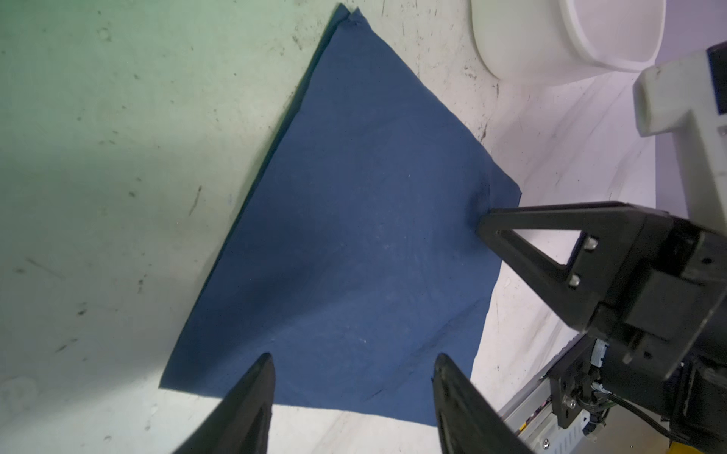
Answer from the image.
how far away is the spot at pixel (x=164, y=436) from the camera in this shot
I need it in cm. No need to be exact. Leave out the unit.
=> 12
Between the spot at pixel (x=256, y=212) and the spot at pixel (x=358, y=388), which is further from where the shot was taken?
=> spot at pixel (x=358, y=388)
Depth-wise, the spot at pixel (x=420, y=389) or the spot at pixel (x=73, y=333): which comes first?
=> spot at pixel (x=73, y=333)
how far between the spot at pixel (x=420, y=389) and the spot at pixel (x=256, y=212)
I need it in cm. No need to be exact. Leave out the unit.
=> 16
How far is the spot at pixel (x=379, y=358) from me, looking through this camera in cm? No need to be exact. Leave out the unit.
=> 17
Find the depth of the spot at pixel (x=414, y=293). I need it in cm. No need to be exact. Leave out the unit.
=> 18
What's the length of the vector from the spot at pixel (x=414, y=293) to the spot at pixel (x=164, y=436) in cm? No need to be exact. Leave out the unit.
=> 15
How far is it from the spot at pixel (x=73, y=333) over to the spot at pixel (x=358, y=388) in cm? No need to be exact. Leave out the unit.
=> 14
